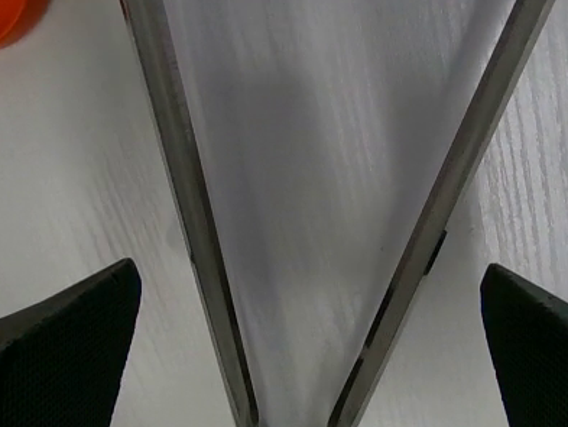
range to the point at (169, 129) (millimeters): 156
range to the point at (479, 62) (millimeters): 142
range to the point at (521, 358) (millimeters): 120
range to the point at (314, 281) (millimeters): 167
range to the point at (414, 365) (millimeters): 172
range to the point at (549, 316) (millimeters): 106
